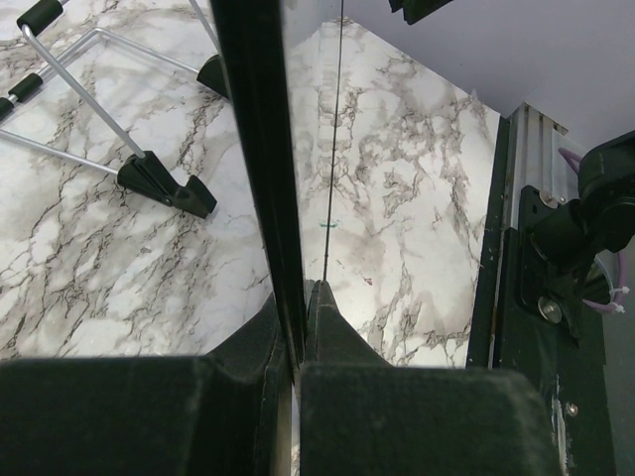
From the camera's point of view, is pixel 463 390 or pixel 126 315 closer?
pixel 463 390

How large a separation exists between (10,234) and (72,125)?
0.108 m

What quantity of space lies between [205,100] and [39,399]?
39.7 centimetres

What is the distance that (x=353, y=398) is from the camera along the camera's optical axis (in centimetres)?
3.1

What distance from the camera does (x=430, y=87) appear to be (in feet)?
1.861

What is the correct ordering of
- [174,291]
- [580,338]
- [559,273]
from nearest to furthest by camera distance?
[174,291]
[580,338]
[559,273]

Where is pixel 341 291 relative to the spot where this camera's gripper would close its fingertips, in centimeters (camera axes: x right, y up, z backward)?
(2.5, -2.2, -18.1)

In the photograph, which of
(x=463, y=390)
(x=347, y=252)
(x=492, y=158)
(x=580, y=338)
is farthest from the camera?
(x=492, y=158)

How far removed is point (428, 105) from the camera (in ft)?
1.771

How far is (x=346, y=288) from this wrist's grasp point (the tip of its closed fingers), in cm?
18.7

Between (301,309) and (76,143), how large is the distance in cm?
30.9

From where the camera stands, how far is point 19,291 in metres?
0.241

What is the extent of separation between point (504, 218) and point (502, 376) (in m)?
0.489

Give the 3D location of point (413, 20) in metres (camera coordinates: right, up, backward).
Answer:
(0.059, 0.140, -0.243)

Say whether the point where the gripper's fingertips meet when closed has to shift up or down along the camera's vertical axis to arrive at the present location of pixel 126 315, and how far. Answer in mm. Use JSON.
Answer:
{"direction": "down", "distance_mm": 30}

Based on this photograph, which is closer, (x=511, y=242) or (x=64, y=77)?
(x=64, y=77)

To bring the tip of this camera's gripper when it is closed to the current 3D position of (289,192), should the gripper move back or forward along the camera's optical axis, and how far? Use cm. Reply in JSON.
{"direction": "back", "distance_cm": 8.9}

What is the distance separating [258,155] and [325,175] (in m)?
0.342

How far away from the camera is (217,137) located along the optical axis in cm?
36.7

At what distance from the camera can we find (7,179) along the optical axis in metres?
0.275

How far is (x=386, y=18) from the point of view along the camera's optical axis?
1.995 feet

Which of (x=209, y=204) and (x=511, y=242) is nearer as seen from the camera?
(x=209, y=204)

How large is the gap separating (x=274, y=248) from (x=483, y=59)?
0.681 meters

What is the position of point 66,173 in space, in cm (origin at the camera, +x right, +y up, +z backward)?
(-19.3, 5.3, -29.3)

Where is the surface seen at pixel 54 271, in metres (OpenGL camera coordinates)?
(-0.176, -0.019, -0.255)

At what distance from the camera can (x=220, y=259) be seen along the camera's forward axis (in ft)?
0.995

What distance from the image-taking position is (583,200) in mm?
374
